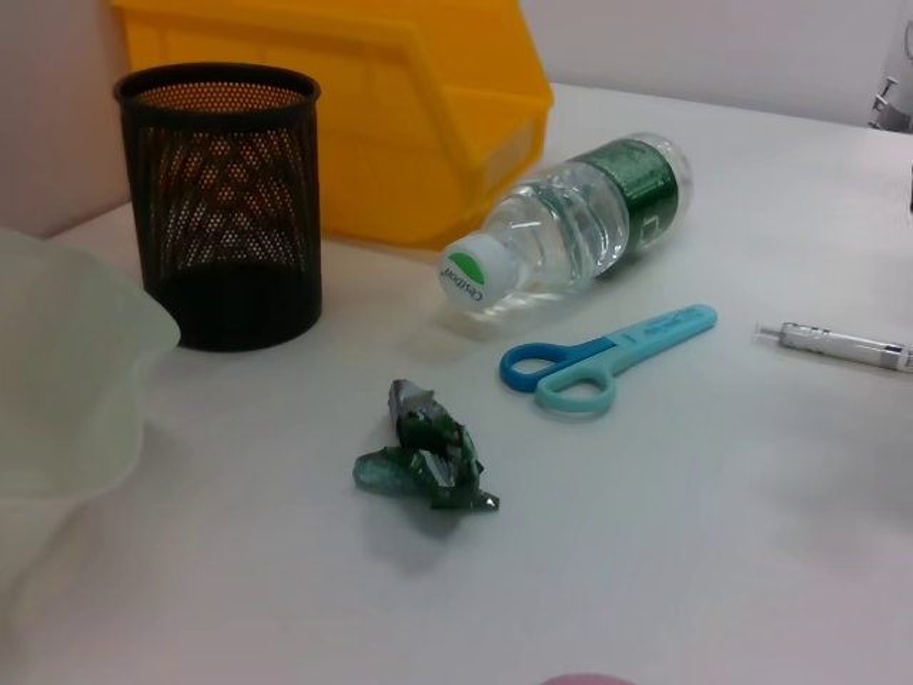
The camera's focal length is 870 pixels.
(1) Give an estimate of the overall length of the pen holder at <220, 136>. Answer in cm. Digits only.
Solution: 12.8
(2) Judging by the image, how wide do you think the pen holder at <220, 136> is? Answer in cm. Digits only.
Solution: 7.5
